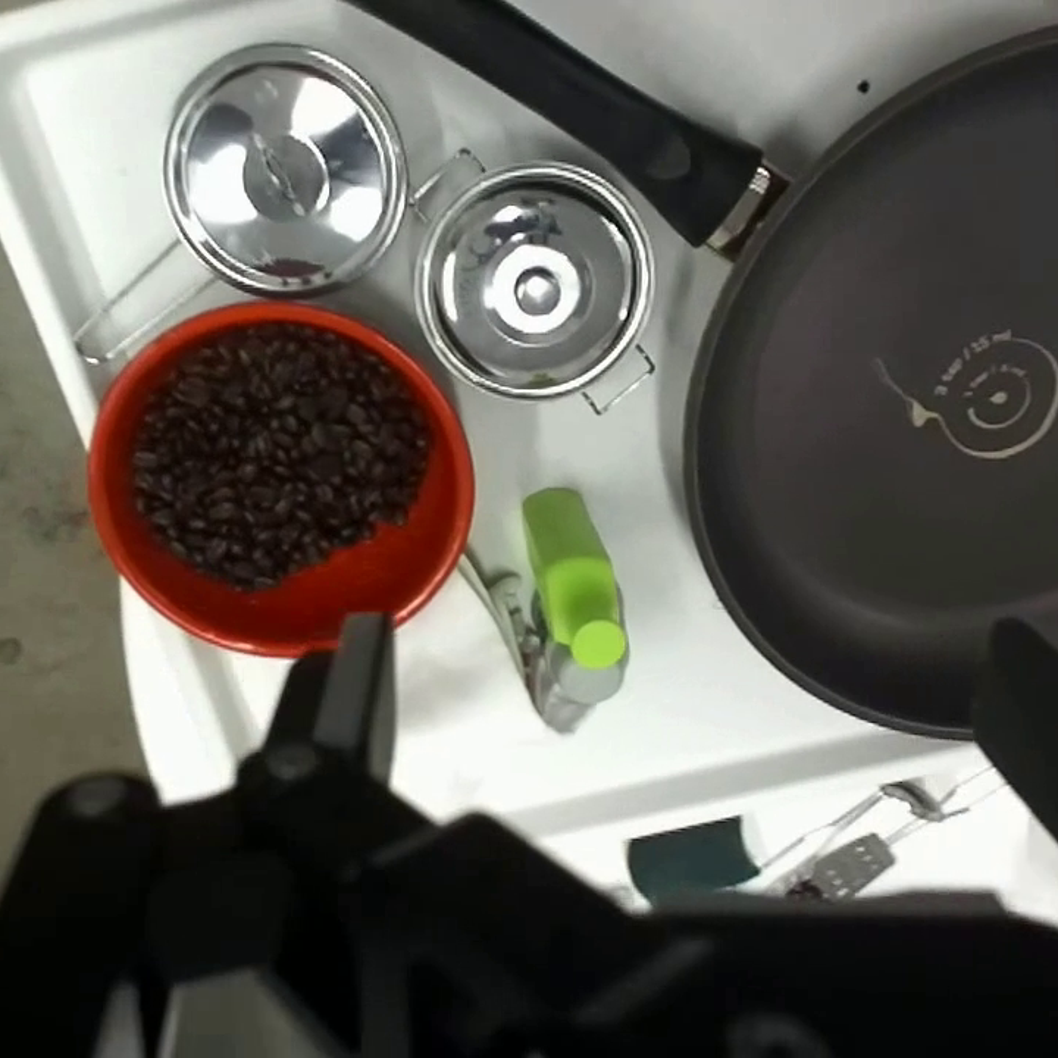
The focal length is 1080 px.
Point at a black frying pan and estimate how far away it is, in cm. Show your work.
Pixel: (1010, 368)
Edges: (872, 719), (888, 103)
Span in the image = √((888 - 872)² + (719 - 103)²) = 616 px
True span ≈ 27.2 cm
Distance = focal length × true span / span in the image = 1080 × 27.2 / 616 = 47.7 cm
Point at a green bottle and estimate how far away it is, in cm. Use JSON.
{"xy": [567, 560], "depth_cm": 44.4}
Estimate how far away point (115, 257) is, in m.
0.469
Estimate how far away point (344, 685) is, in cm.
13.3
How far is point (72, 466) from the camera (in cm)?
130.7
